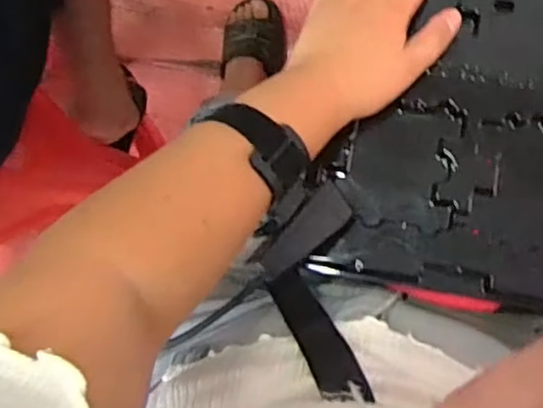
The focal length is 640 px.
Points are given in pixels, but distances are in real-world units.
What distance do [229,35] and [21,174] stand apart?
448 mm

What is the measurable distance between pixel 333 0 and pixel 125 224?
228 millimetres

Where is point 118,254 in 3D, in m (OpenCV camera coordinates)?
(-0.063, 0.019, 0.285)

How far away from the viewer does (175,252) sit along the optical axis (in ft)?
1.002

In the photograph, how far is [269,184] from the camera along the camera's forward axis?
36.0 cm

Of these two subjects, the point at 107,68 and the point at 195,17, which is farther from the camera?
the point at 195,17

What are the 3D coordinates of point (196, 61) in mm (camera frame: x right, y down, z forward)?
(-131, -256, 1139)

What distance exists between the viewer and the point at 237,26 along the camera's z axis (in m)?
1.059

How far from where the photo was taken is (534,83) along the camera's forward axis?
0.423 meters

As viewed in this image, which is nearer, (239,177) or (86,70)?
(239,177)

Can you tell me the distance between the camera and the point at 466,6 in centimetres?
43.9

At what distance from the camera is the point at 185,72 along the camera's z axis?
1122 millimetres

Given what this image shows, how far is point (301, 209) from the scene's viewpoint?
39.5 centimetres

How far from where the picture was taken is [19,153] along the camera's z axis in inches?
28.98

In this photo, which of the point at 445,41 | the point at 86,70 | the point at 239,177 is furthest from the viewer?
the point at 86,70

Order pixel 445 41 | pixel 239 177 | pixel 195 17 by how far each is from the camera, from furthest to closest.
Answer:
pixel 195 17 → pixel 445 41 → pixel 239 177

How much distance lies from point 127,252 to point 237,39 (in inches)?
32.01

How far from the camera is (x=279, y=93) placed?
1.301 ft

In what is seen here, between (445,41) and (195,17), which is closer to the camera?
(445,41)

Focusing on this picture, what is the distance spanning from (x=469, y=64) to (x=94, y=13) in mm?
510

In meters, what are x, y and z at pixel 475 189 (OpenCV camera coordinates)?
(0.139, -0.010, 0.425)

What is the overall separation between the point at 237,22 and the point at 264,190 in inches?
30.56

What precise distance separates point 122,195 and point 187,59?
863 mm
